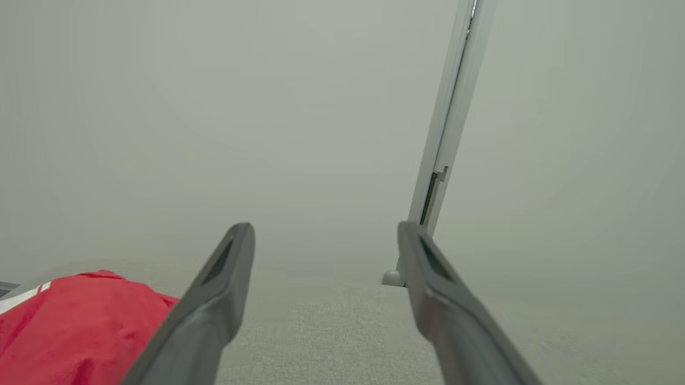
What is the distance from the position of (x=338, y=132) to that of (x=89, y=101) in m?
0.497

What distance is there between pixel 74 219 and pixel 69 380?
70.5 centimetres

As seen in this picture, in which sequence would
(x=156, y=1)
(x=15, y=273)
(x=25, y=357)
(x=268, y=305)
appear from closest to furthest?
(x=25, y=357) < (x=268, y=305) < (x=156, y=1) < (x=15, y=273)

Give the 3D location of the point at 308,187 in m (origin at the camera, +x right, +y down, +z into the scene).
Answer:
(-0.071, -0.011, 0.777)

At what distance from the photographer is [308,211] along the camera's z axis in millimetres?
792

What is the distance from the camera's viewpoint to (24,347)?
0.719ft

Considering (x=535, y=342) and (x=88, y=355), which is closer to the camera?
(x=88, y=355)

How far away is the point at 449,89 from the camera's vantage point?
2.446ft

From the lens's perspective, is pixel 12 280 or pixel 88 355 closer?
pixel 88 355

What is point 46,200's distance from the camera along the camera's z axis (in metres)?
0.745

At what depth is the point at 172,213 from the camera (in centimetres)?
77.3

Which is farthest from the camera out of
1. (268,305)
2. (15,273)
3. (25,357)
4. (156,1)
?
(15,273)

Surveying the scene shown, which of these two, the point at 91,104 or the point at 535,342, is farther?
the point at 91,104

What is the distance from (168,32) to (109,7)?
11.3 centimetres

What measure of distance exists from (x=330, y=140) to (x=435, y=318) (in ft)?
2.274

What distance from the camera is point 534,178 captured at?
31.31 inches

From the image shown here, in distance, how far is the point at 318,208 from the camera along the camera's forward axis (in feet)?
2.595

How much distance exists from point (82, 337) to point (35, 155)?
0.698 metres

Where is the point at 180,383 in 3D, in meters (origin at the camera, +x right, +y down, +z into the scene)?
(-0.028, 0.033, 0.060)

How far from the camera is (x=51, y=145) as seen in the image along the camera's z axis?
0.715 m

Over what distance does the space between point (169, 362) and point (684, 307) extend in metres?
1.256

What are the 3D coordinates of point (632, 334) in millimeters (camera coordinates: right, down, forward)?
(406, 199, 493)

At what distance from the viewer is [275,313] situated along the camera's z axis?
39.2 centimetres
